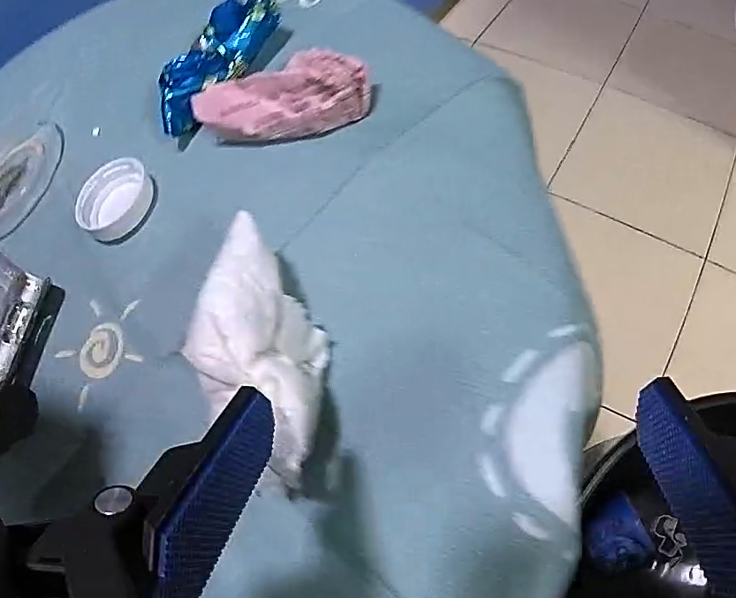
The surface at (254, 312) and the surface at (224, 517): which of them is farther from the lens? the surface at (254, 312)
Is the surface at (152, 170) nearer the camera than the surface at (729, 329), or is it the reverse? the surface at (152, 170)
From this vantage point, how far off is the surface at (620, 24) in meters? 0.997 m
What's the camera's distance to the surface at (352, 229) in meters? 0.197 m
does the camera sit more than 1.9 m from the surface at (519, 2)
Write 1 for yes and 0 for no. 0
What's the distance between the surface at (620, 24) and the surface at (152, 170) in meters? 1.139 m
